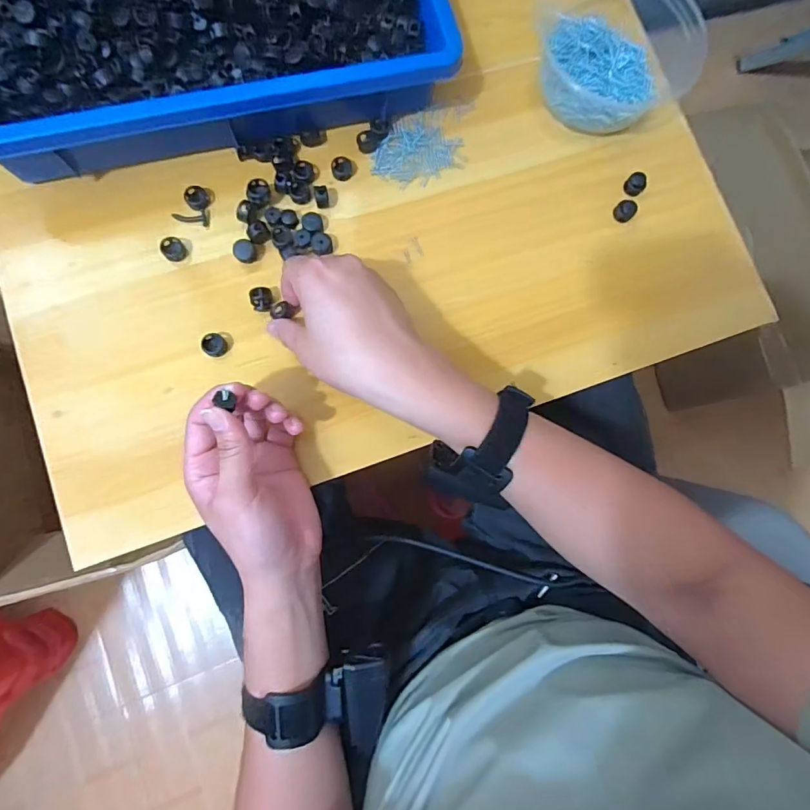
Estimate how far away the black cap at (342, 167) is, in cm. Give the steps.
Endpoints: (343, 156), (343, 181)
Real size ≈ 2.2 cm
Size in the image = 181 - 156 = 25 px
Focal length ≈ 470 px
Depth = focal length × real size / size in the image = 470 × 2.2 / 25 = 41.4 cm
